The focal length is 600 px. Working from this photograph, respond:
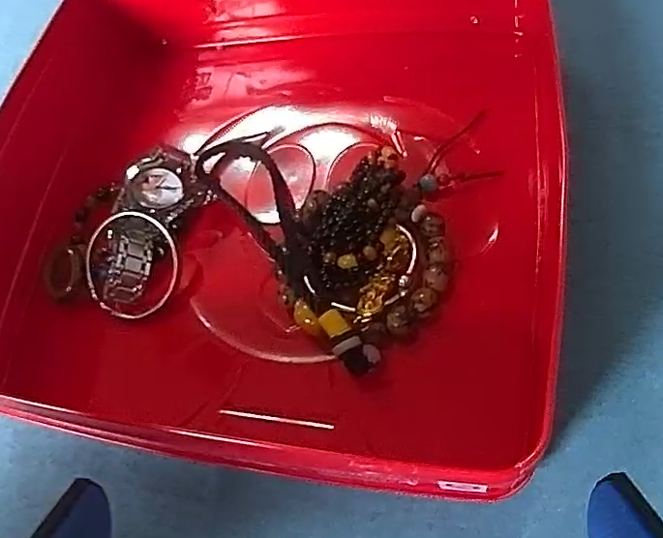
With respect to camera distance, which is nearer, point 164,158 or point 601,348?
point 601,348

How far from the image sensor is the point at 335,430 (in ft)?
0.707

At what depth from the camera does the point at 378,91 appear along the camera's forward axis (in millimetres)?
282

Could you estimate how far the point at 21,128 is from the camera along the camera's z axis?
0.866 feet

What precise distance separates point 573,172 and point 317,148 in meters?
0.116

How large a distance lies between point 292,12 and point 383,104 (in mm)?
77

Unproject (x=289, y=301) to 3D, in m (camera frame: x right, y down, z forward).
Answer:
(-0.016, 0.013, 0.234)

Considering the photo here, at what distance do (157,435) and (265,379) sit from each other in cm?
6.6

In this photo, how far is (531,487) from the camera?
189 millimetres

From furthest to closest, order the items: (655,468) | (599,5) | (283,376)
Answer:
(599,5) → (283,376) → (655,468)

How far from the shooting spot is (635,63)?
0.850 ft

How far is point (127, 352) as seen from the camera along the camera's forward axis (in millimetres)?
251

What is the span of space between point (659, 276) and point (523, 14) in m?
0.141

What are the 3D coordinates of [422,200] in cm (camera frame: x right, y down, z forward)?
(3.8, -2.9, 24.8)

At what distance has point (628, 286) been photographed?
0.212 metres

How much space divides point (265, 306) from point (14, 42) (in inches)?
13.48

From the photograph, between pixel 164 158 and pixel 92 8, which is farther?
pixel 92 8

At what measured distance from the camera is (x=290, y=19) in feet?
0.993

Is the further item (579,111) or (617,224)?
(579,111)

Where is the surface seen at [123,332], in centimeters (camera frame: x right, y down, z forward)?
(-9.4, 2.8, 25.6)

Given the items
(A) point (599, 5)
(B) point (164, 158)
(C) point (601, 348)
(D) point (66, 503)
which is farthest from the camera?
(A) point (599, 5)

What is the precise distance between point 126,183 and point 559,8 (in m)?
0.241

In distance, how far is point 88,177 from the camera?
303mm
